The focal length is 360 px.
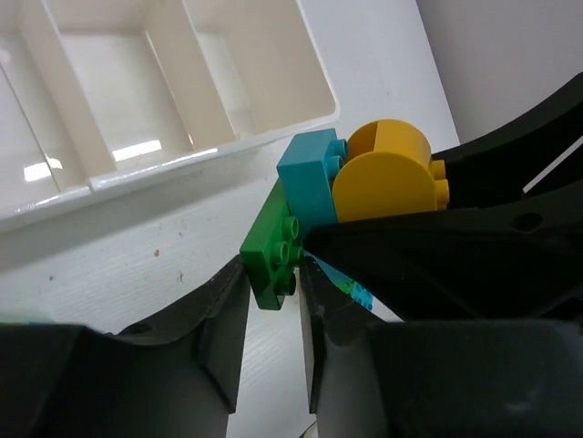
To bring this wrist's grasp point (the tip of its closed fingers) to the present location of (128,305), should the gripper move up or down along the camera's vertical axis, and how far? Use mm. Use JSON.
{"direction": "down", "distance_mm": 43}

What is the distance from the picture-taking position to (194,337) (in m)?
0.068

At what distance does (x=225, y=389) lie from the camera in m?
0.092

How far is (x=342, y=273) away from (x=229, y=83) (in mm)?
251

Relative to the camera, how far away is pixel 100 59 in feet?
0.878

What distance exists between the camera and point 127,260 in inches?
10.32

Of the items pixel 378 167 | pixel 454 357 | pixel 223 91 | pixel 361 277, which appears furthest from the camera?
pixel 223 91

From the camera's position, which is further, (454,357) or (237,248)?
(237,248)

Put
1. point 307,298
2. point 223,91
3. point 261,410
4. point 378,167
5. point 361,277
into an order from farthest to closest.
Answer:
1. point 223,91
2. point 261,410
3. point 361,277
4. point 378,167
5. point 307,298

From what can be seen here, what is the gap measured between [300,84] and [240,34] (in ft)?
0.261

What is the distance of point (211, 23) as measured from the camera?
32.2 centimetres

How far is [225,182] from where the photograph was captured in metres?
0.323

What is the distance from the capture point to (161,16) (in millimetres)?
265

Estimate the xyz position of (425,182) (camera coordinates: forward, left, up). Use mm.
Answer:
(129, -48, 15)

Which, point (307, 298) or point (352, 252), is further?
point (352, 252)

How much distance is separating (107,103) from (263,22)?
0.478 ft

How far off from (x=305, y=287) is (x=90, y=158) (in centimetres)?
19.1

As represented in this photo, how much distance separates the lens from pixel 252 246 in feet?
0.422

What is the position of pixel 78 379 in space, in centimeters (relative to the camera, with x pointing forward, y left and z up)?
(3.5, 2.1, -1.5)

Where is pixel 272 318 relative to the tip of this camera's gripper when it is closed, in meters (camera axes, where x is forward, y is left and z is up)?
(0.181, 0.013, -0.071)

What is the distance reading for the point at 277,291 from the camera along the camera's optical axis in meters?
0.138

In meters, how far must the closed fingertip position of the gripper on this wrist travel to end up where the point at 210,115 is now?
0.163

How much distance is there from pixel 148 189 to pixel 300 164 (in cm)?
18.4

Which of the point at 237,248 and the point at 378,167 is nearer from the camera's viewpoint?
the point at 378,167

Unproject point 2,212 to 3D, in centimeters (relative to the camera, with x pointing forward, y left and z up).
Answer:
(15.0, 12.4, 0.5)

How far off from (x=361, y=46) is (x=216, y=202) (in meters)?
0.329

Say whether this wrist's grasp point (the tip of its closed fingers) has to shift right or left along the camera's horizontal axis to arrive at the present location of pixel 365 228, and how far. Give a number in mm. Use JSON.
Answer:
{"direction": "right", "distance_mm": 34}
